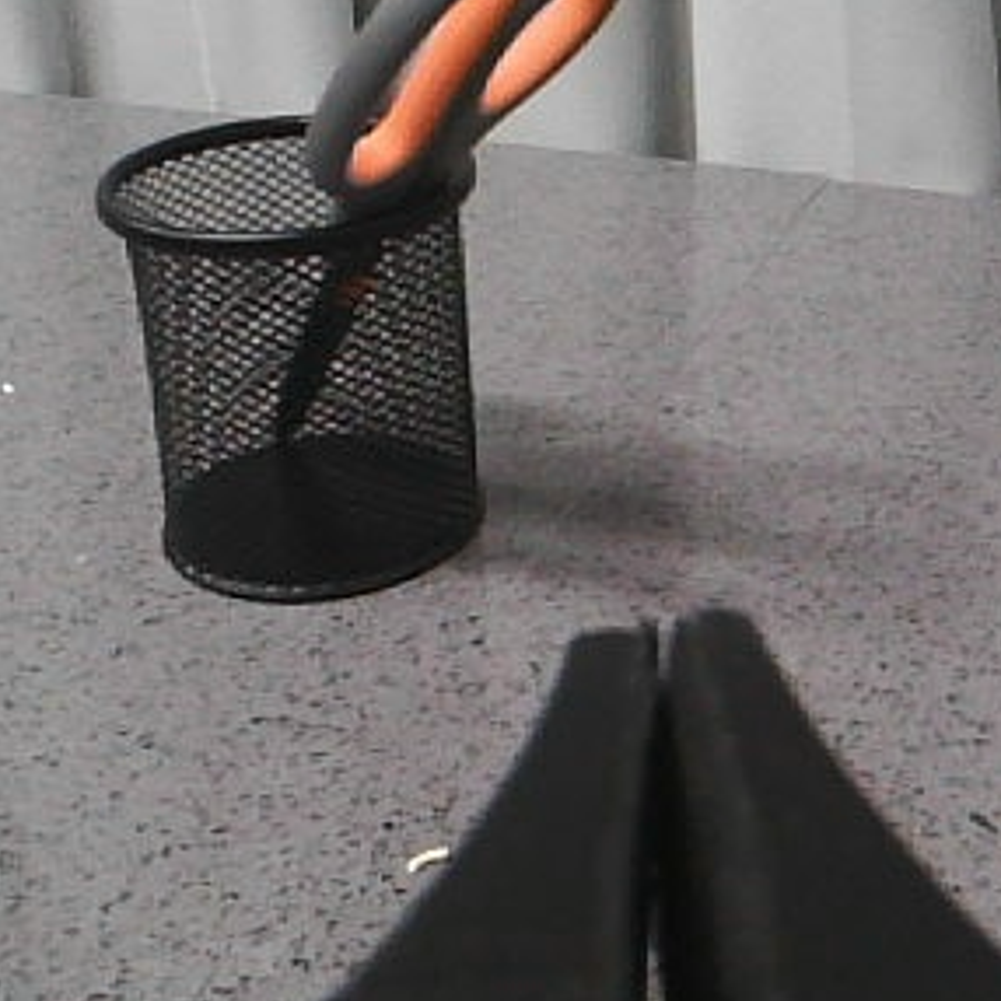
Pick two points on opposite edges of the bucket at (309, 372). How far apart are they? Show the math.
Real size ≈ 12.6 cm
Opposite edges: (282, 117), (298, 599)
Apparent size = √((298 - 282)² + (599 - 117)²) = 482 px
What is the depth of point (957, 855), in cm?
32.9
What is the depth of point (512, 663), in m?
0.388
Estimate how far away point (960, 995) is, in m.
0.071
